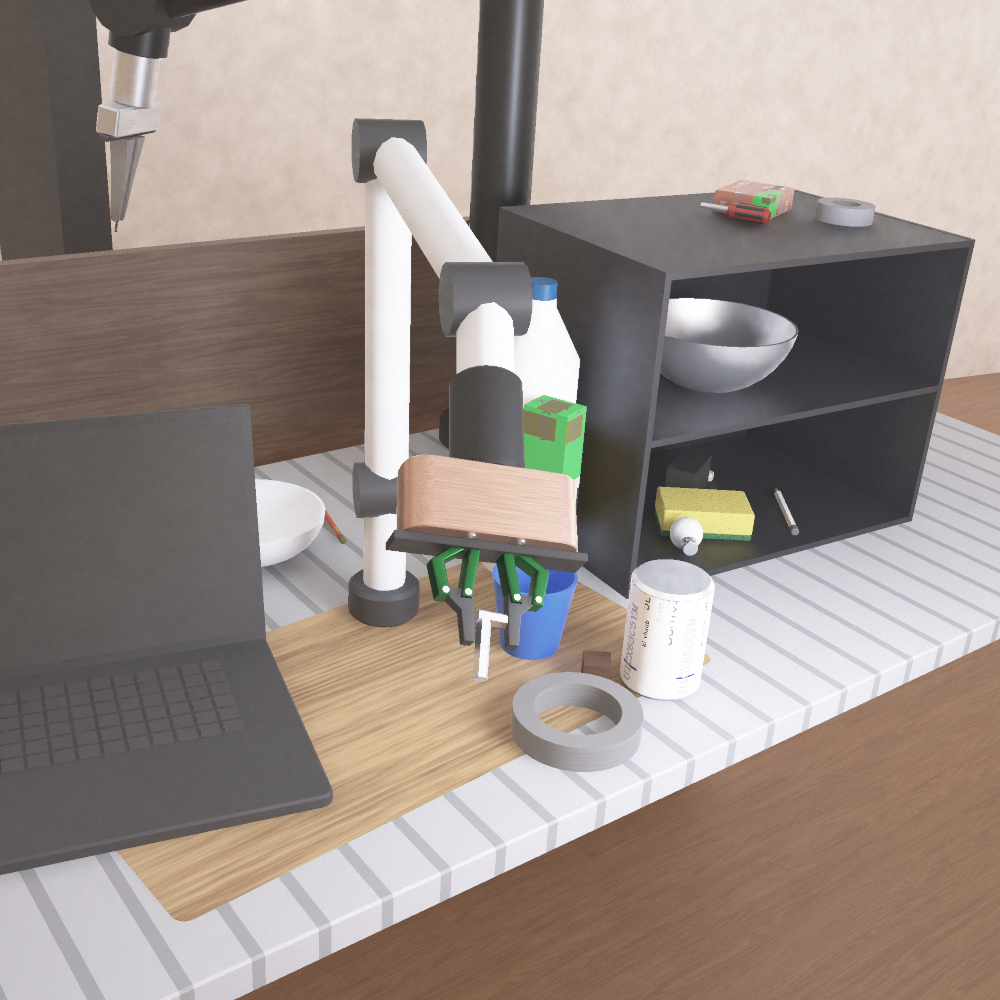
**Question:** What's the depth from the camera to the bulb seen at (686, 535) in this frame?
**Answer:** 134.3 centimetres

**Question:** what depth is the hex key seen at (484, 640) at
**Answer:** 77.5 centimetres

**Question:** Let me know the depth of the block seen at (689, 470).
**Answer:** 147.4 centimetres

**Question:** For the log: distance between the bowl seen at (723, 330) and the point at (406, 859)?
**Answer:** 77.8 centimetres

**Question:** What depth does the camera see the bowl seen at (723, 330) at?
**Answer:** 143.2 centimetres

